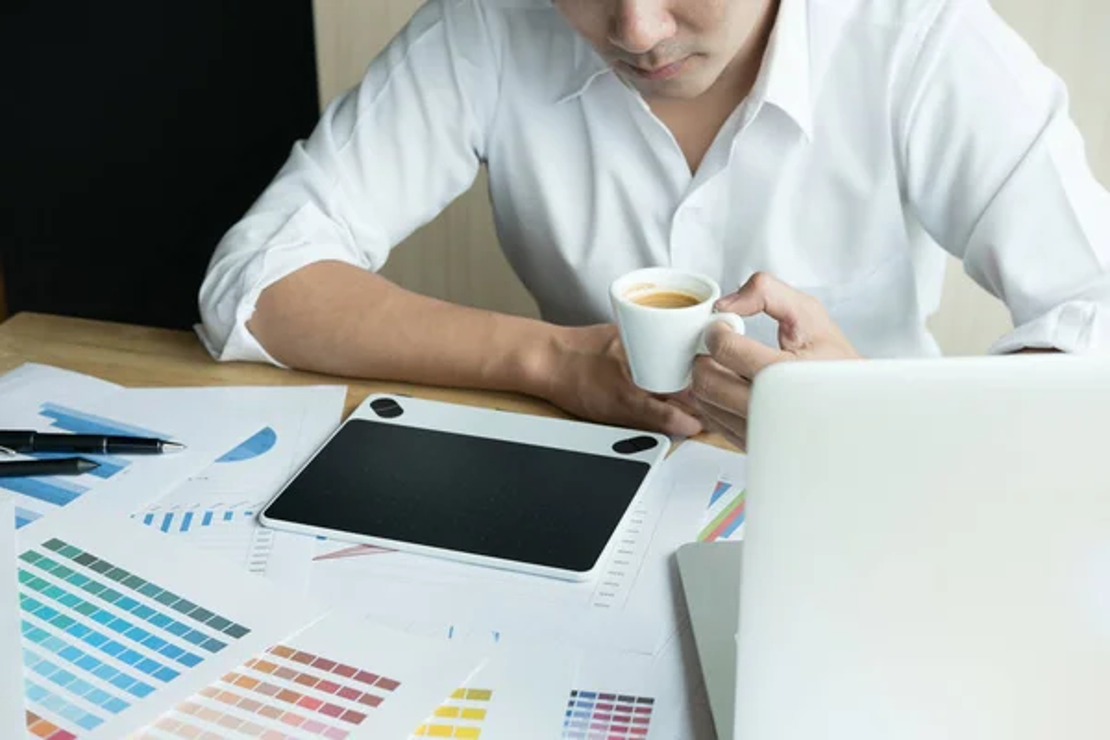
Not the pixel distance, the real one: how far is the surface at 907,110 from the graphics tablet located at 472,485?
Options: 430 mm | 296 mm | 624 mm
430 mm

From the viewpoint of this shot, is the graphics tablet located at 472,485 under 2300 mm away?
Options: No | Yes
Yes

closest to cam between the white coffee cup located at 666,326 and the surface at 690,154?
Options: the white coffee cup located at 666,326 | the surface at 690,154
the white coffee cup located at 666,326

